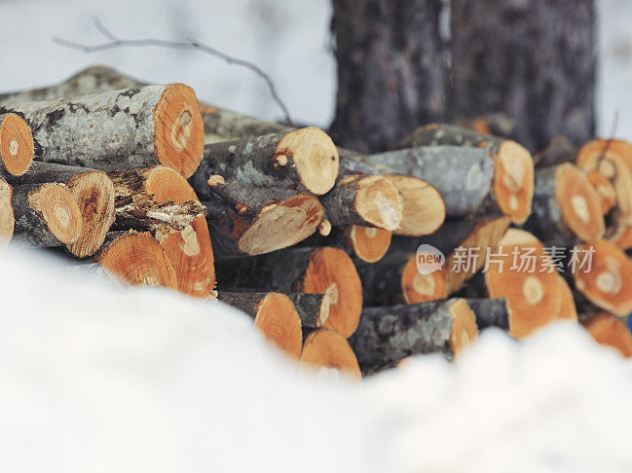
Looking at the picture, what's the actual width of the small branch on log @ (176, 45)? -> 0.01 metres.
